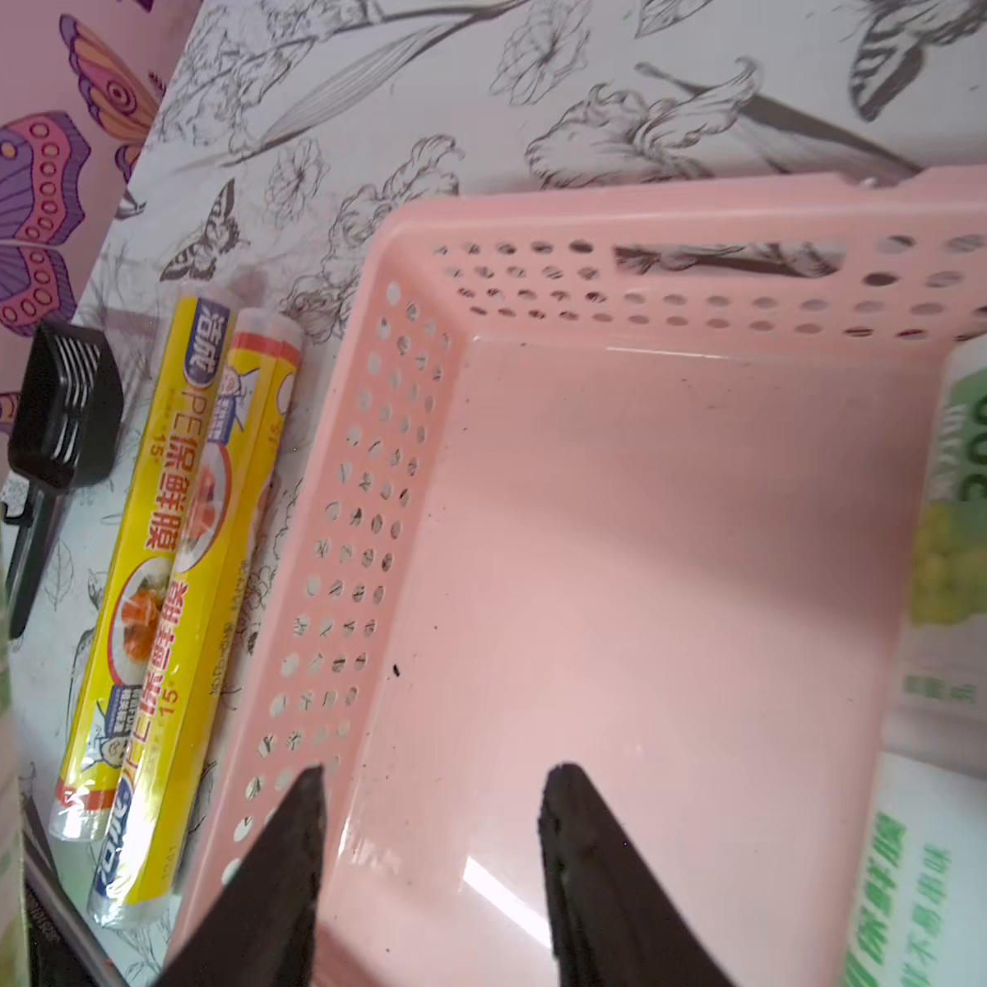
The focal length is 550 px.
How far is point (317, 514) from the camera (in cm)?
21.6
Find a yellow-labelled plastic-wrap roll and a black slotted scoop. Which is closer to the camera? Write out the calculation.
Yellow-labelled plastic-wrap roll: at (180, 693), depth: about 28.6 cm
Black slotted scoop: at (70, 396), depth: about 41.2 cm
Depths: 28.6 < 41.2
Answer: yellow-labelled plastic-wrap roll
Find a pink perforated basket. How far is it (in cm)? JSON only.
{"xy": [602, 532], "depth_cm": 24.0}
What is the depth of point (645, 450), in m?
0.239
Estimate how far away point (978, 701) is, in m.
0.143
